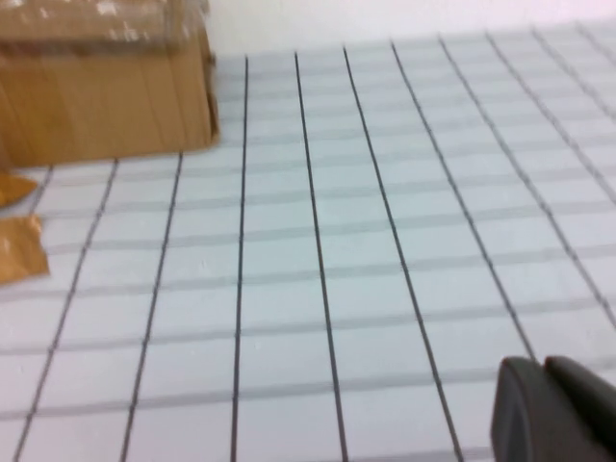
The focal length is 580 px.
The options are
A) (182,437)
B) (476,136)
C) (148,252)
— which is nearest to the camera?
(182,437)

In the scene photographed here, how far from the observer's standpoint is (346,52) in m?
0.62

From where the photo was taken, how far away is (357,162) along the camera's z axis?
45.5 cm

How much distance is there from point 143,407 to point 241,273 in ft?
0.33

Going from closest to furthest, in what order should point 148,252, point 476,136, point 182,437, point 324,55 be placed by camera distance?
point 182,437
point 148,252
point 476,136
point 324,55

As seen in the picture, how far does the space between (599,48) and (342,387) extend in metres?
0.50

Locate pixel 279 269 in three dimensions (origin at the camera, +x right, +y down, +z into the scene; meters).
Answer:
(-0.016, 0.016, 0.361)

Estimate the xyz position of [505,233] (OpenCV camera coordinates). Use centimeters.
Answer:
(13.1, -0.7, 38.4)

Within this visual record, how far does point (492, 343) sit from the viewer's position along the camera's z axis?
1.033 feet

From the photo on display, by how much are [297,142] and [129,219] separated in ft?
0.50

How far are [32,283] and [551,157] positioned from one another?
37.7 cm

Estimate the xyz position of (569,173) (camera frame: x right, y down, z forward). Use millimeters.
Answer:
(194, -52, 435)

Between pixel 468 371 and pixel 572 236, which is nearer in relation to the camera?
pixel 468 371

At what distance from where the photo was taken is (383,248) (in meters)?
0.38

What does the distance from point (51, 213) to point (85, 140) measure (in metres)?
0.06

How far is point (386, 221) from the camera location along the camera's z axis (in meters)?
0.40

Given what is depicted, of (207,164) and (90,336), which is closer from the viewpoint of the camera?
(90,336)

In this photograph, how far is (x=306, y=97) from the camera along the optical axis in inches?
21.24

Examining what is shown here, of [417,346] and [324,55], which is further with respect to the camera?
[324,55]

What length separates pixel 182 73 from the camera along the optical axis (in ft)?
1.33

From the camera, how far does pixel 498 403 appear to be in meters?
0.12

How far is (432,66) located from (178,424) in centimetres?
44.1

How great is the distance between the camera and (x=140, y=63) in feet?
1.28
